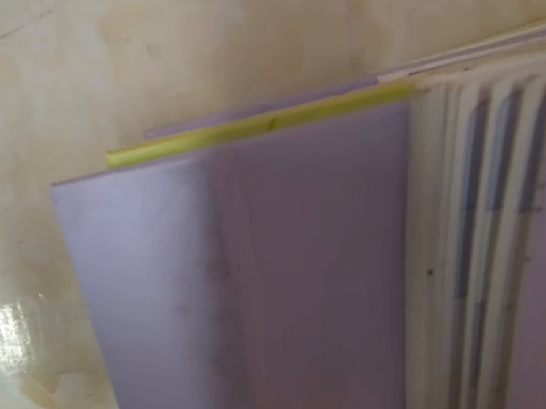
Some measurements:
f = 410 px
distance from camera to the surface at (80, 114)?
121 millimeters.

Along the viewing direction, how far away is the surface at (45, 123)?
117 millimeters.

What distance is there between the surface at (80, 114) and the surface at (195, 52)?
42 millimeters.

What's the depth of the surface at (141, 3) in this frame?
123 millimeters.

Please tell me the depth of the surface at (88, 129) as seen from the camera.
123 millimeters.

